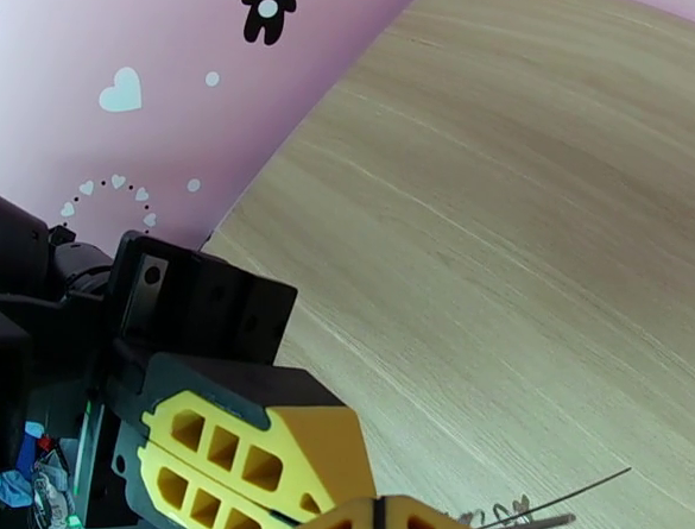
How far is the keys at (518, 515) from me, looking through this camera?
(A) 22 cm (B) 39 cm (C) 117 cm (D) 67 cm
B

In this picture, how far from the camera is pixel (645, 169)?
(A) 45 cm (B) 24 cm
A

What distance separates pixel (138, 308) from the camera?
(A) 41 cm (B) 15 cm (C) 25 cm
B

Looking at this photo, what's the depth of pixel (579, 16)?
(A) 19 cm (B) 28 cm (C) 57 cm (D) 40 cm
C

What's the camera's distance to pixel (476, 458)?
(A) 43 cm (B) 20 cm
A

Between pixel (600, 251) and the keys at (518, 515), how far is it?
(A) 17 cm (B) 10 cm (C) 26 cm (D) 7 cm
C

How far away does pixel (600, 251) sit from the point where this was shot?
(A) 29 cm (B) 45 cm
B

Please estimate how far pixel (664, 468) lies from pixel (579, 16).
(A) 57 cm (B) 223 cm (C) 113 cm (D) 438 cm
A

